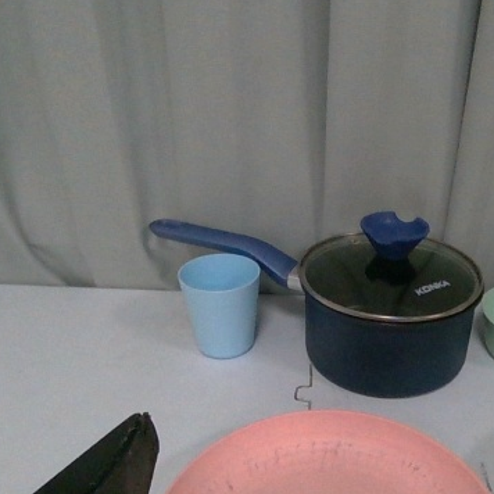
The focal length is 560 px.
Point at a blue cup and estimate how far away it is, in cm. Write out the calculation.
Location: (232, 328)
Edge pixels: (218, 254), (218, 357)
Size in the image = 357 − 254 = 103 px
True size ≈ 10.2 cm
Distance = focal length × true size / size in the image = 560 × 10.2 / 103 = 55.5 cm
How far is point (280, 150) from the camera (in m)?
0.54
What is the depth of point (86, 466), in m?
0.08
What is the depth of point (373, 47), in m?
0.47
